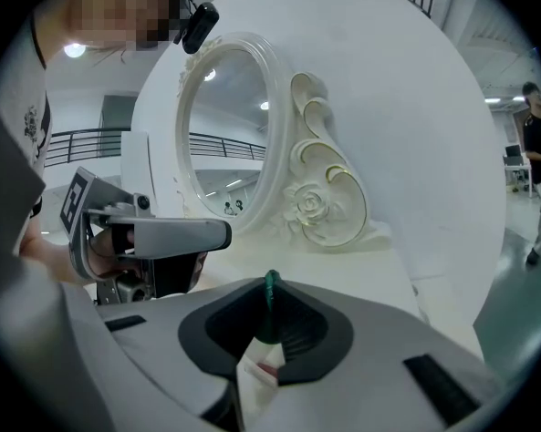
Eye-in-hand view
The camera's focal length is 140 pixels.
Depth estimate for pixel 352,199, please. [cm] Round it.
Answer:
I'd say 17 cm.
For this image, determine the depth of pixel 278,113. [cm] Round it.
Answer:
Around 20 cm.
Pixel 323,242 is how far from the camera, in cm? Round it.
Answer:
About 22 cm from the camera.
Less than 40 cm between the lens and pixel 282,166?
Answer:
yes
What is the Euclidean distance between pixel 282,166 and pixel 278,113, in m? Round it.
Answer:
It's about 0.09 m.
